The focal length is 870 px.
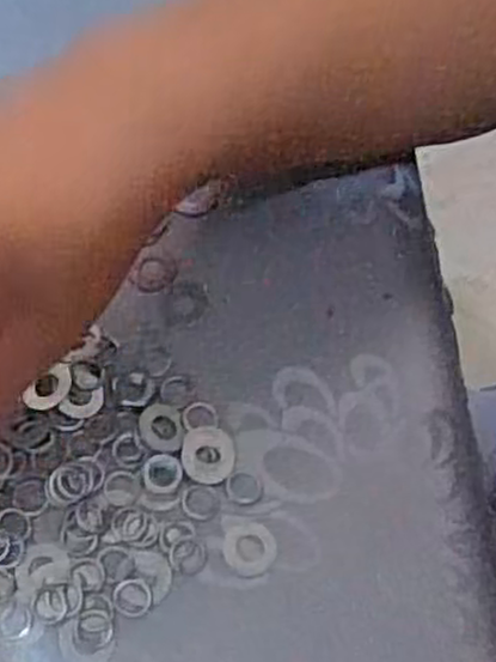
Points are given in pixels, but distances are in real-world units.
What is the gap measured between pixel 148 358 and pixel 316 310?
0.199 ft

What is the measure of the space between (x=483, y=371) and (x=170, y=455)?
952 millimetres

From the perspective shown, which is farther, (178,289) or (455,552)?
(178,289)

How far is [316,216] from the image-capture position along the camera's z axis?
0.318m

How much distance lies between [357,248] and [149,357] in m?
0.085

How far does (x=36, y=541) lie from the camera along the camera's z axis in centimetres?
25.3

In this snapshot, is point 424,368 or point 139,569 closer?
point 139,569

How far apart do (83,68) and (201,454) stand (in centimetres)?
11.4

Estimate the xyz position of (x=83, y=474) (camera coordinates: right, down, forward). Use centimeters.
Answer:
(-5.1, 4.4, 26.4)

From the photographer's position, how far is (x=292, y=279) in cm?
30.7

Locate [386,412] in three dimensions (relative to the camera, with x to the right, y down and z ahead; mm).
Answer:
(45, 27, 287)

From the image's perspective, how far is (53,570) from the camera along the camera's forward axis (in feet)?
0.821

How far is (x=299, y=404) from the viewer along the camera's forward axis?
0.286 m

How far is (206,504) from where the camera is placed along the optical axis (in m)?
0.264

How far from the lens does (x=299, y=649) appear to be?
9.76 inches

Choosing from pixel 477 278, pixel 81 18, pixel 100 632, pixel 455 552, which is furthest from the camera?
pixel 477 278

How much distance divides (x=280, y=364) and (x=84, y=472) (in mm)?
74

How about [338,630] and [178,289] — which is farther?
[178,289]

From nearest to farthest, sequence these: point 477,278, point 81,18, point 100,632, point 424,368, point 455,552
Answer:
point 100,632 < point 455,552 < point 424,368 < point 81,18 < point 477,278

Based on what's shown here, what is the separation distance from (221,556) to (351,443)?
0.057m

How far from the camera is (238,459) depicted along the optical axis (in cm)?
27.2

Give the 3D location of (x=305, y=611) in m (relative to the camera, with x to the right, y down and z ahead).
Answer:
(0.017, 0.084, 0.253)

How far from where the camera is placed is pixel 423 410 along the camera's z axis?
289 mm
